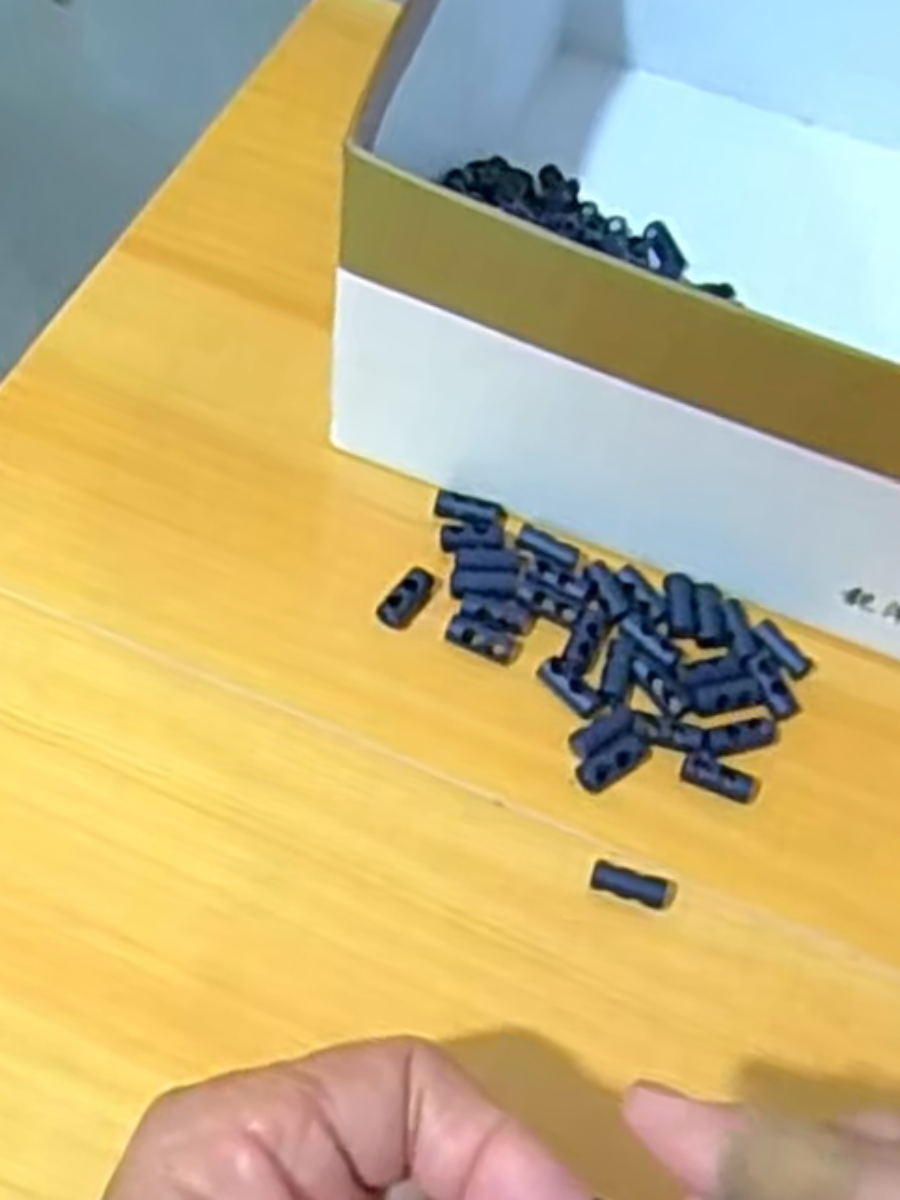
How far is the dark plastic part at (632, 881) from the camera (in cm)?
32.8
